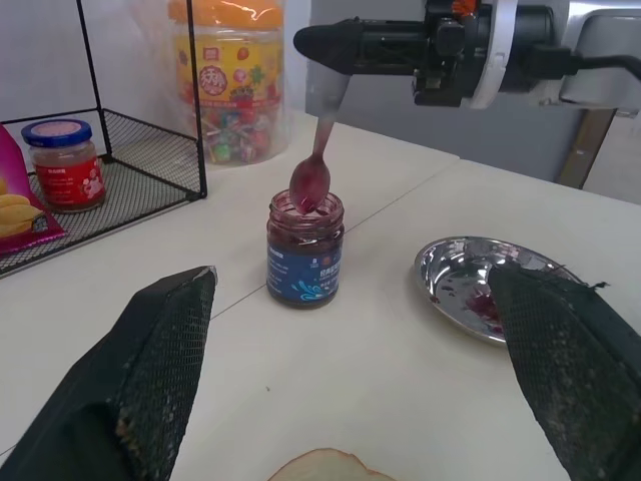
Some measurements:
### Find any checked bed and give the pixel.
no checked bed in view

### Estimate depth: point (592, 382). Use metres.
0.065 m

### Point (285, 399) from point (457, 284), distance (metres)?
0.184 m

